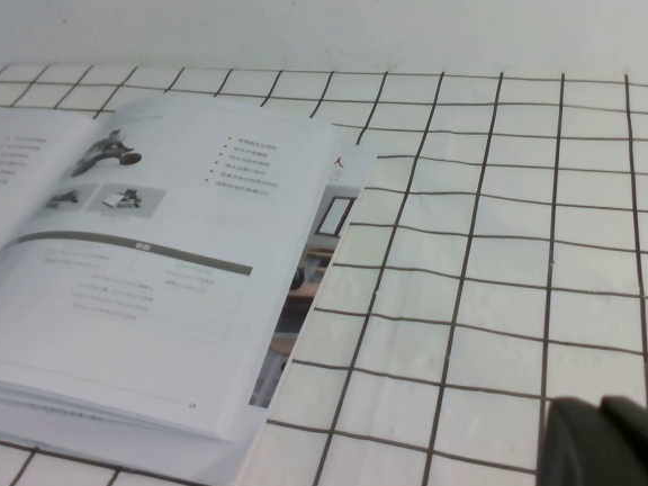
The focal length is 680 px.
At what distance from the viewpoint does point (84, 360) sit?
350 millimetres

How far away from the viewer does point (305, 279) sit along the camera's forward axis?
416 mm

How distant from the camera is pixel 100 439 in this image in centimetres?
34.4

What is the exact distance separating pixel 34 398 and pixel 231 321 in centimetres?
10.6

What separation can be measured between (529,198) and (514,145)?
62mm

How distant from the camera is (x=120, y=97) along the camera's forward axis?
61.6cm

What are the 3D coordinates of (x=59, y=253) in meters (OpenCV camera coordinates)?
(-0.158, 0.006, 0.409)

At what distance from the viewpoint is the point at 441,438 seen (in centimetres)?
32.7

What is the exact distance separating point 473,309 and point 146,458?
7.56 inches

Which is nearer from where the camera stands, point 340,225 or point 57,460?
point 57,460

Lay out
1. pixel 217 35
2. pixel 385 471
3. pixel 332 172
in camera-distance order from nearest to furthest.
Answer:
pixel 385 471 < pixel 332 172 < pixel 217 35

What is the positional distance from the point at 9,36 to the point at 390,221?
0.462m

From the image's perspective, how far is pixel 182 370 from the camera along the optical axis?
0.351 metres

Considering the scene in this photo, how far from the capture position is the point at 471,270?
0.411m

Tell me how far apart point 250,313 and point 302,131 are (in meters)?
0.190

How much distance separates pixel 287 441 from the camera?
333 millimetres

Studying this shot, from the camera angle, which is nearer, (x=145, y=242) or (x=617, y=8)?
(x=145, y=242)

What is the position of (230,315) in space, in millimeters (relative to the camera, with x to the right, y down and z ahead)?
(-53, 41, 381)

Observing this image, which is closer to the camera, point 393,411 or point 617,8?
point 393,411

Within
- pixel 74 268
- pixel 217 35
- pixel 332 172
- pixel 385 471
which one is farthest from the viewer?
pixel 217 35

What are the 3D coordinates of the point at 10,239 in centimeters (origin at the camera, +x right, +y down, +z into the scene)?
(-21.4, -0.3, 47.0)

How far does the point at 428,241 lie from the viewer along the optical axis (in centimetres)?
43.5

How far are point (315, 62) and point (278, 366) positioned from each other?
34.0cm
